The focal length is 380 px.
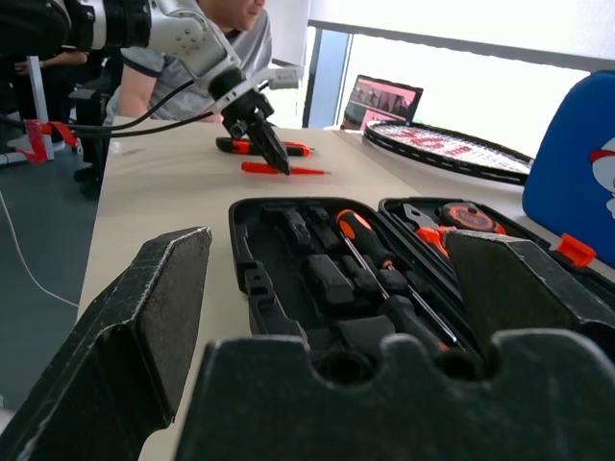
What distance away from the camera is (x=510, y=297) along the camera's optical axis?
0.236 feet

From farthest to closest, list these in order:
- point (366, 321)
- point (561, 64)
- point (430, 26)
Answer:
1. point (430, 26)
2. point (561, 64)
3. point (366, 321)

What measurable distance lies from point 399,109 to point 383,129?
31.6 cm

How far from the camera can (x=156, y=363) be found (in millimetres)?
62

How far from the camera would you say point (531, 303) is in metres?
0.066

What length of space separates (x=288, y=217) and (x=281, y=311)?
0.122 m

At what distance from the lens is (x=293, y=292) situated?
0.820 feet

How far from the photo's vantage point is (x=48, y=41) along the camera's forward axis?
0.319 meters

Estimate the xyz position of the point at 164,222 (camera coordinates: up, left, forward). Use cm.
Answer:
(0.3, 12.0, 32.9)

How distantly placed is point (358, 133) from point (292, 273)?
542 millimetres

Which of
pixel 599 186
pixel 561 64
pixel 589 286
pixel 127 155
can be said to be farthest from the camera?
pixel 561 64

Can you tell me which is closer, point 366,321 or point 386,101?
point 366,321

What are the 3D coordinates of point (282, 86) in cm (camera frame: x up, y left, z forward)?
(16.3, 2.5, 44.7)

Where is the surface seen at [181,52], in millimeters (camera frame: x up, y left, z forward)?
(186, 131, 406)

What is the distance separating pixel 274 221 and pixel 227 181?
131mm

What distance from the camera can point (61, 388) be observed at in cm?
5.1

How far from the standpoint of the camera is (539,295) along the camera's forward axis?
6.4cm

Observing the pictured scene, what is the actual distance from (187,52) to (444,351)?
43.6 cm

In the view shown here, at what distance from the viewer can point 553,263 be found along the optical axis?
0.069 metres

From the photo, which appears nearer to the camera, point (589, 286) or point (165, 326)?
point (165, 326)

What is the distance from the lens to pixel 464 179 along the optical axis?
0.551 meters

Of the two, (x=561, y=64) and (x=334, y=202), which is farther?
(x=561, y=64)

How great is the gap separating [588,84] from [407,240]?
26.1cm
